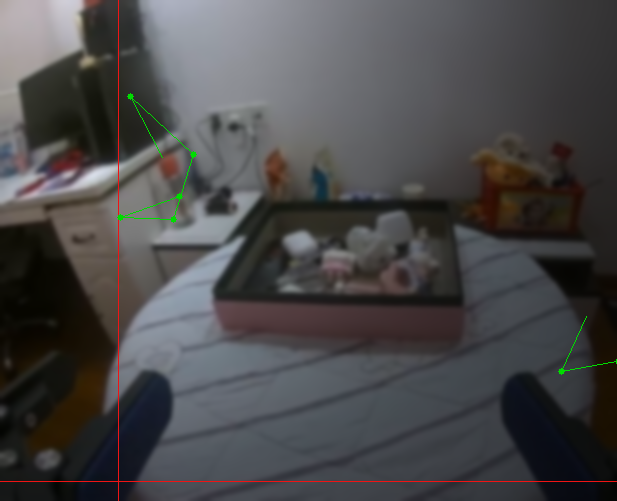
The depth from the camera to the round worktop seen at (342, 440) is 31.5cm.
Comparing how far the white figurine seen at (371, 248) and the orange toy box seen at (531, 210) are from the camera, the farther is the orange toy box.
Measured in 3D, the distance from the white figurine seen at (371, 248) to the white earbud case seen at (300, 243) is 10.3cm.
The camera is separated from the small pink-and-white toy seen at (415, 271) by 44.0cm.
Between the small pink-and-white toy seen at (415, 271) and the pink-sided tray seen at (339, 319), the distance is 10.5cm.
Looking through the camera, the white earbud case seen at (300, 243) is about 54.9cm away.
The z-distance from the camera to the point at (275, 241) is 59.9cm.
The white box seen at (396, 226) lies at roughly 53.4cm from the camera.
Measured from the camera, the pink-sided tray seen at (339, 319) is 41.8cm away.
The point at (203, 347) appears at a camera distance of 44.2cm.
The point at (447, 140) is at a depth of 127.9cm.
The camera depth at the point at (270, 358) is 41.7cm.
